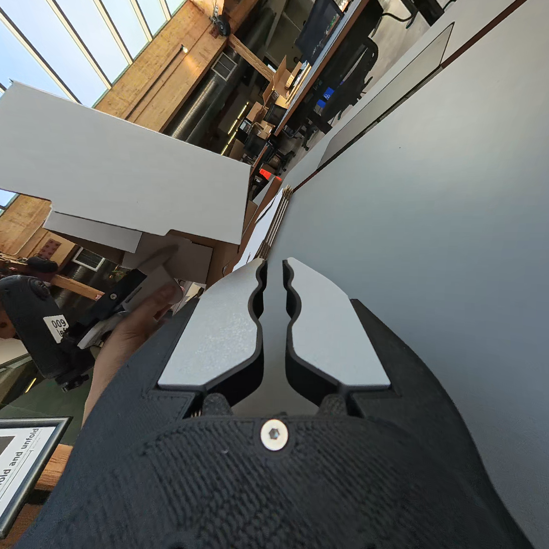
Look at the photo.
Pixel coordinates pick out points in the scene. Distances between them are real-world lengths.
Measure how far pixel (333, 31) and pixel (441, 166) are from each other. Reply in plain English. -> In the real scene, pixel (333, 31) and pixel (441, 166) are separated by 2645 mm, point to point.
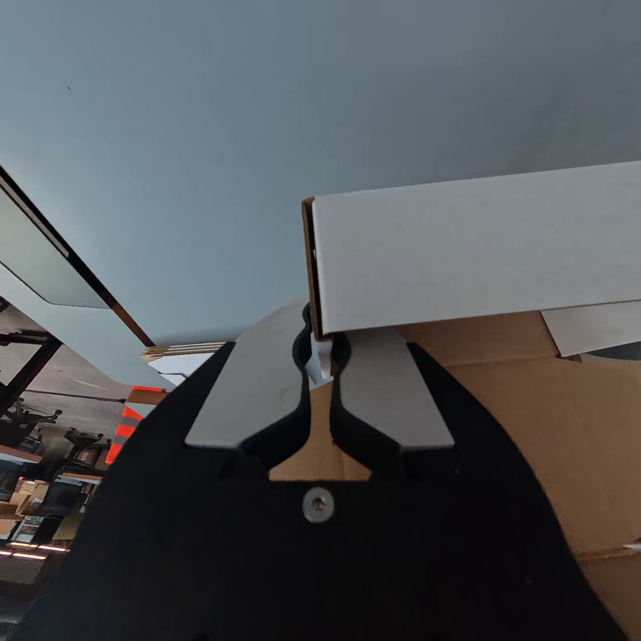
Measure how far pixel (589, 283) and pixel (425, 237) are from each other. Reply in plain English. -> In the real scene, pixel (589, 283) and pixel (425, 237) are separated by 50 mm, point to point.
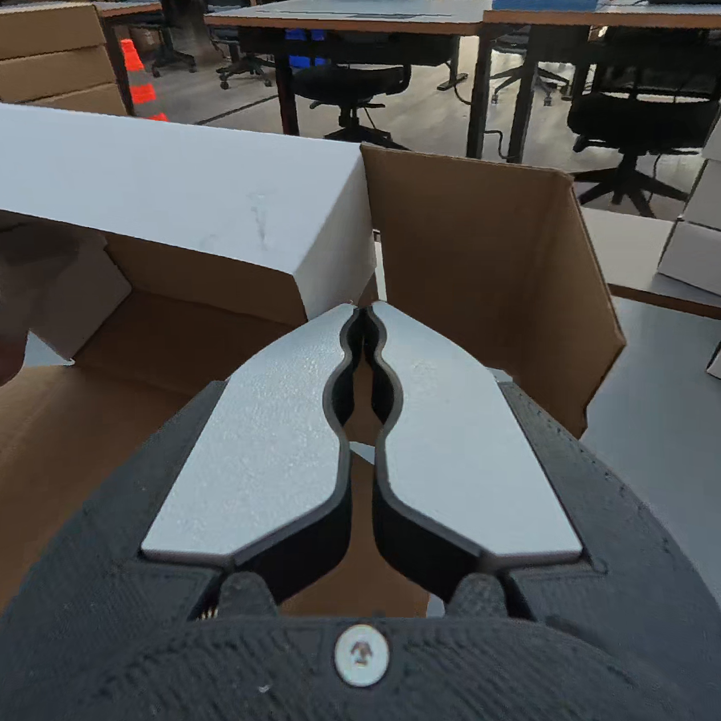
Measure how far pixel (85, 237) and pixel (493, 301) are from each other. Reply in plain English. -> In the real scene, pixel (85, 237) and pixel (493, 301) are separated by 190 mm, point to point.
